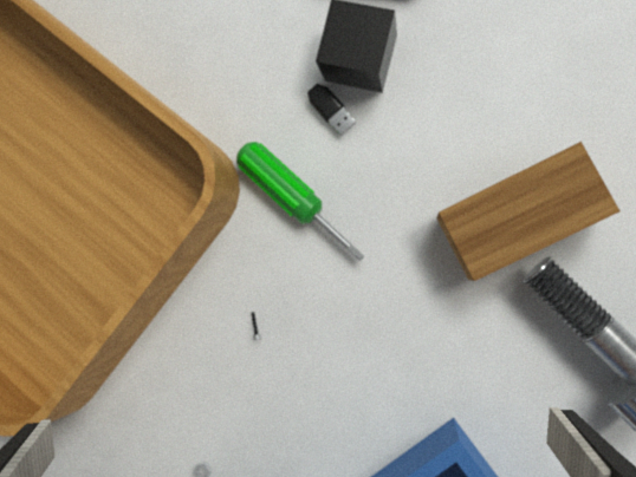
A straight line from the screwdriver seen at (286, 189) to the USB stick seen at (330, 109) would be 5.5 cm long.
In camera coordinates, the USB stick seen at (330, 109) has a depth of 35.7 cm.
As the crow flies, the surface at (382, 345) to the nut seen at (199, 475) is 13.6 cm.
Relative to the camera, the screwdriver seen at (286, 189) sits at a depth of 34.8 cm.
